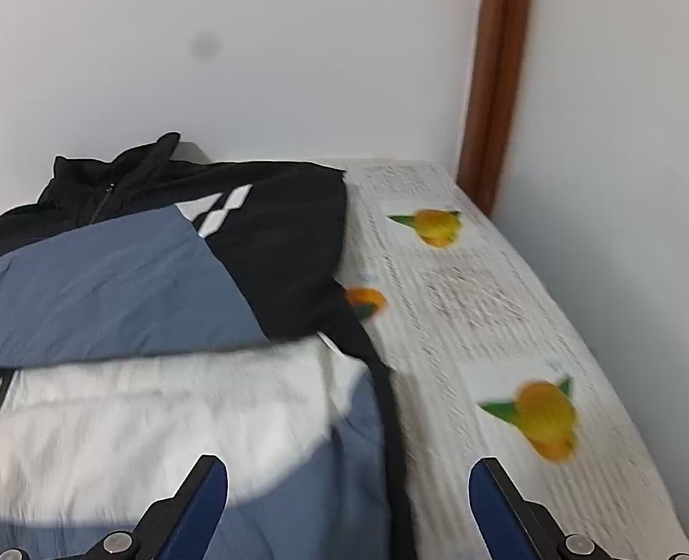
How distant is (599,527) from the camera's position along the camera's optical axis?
0.558 feet

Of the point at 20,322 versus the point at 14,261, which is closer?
the point at 20,322

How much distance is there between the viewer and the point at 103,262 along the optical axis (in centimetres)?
32.7

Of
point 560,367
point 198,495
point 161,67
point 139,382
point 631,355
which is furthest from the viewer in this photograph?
point 161,67

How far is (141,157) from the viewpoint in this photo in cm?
48.6

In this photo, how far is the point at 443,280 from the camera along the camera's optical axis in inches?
13.64

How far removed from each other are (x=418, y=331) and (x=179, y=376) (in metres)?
0.173

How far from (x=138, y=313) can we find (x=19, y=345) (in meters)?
0.116

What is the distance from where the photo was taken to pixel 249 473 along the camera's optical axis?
18.4 centimetres

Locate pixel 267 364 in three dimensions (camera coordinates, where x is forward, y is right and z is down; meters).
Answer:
(0.244, -0.048, 0.052)

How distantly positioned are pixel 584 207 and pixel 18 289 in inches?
22.88

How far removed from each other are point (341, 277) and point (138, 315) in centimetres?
16.6

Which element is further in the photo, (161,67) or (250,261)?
(161,67)

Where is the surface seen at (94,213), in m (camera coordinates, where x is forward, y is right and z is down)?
(0.426, -0.303, -0.095)

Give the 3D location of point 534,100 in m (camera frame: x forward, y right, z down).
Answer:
(0.442, 0.235, -0.240)

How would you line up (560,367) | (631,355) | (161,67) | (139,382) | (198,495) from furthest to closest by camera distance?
(161,67)
(631,355)
(560,367)
(139,382)
(198,495)

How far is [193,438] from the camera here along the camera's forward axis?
0.198m

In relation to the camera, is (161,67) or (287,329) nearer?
(287,329)

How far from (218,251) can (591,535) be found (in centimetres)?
33.8

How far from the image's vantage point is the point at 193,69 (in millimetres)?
452

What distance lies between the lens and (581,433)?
0.738ft

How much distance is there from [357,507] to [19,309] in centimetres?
32.8

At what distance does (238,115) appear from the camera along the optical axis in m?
0.505
